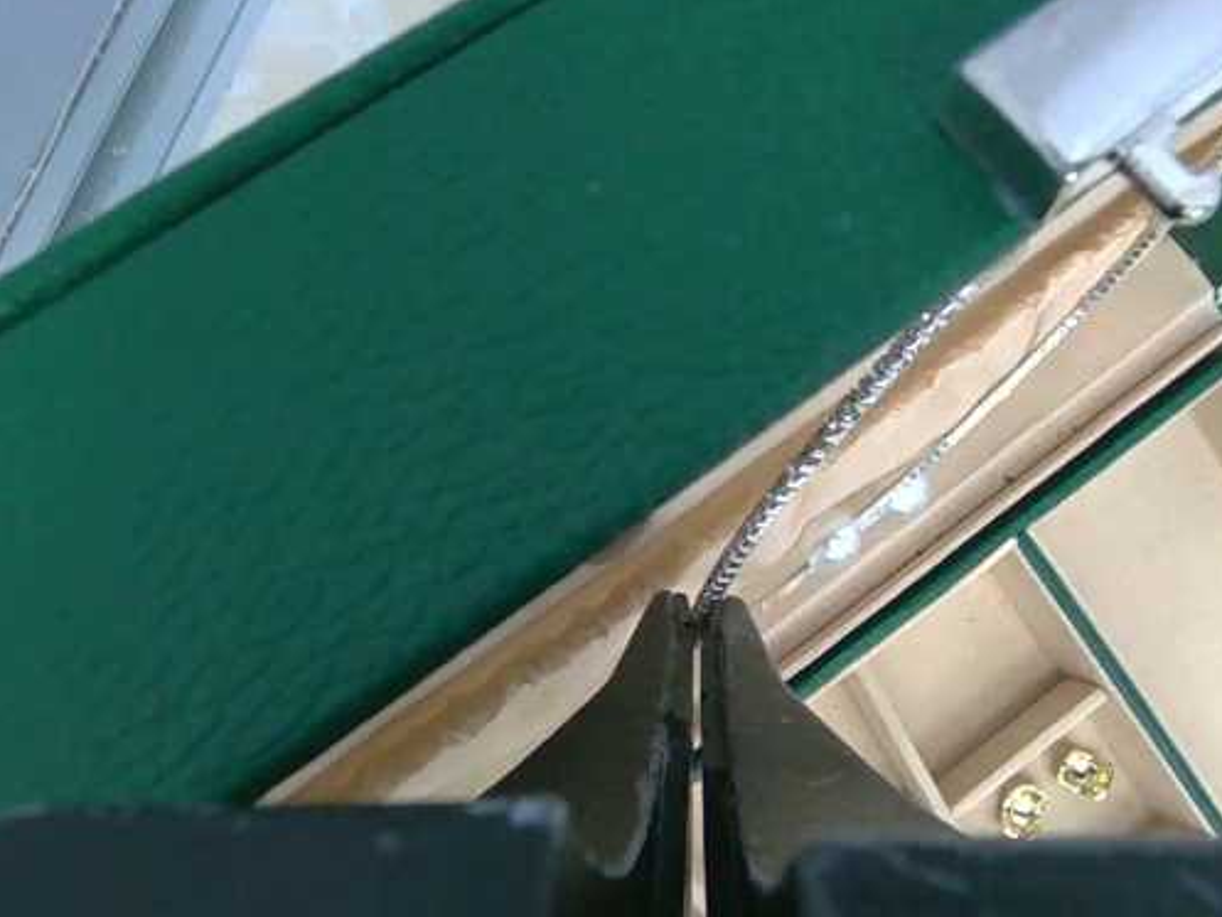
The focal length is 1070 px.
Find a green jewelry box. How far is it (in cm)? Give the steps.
Pixel: (121, 534)
Edges: (208, 155), (498, 621)
Apparent size = sqrt((498 - 208)^2 + (621 - 155)^2) = 549 px
Actual size: about 2.6 cm
Distance = focal length * actual size / apparent size = 1070 * 2.6 / 549 = 5.1 cm
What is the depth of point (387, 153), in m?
0.052
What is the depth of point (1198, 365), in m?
0.237
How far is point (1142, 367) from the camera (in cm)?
23.2
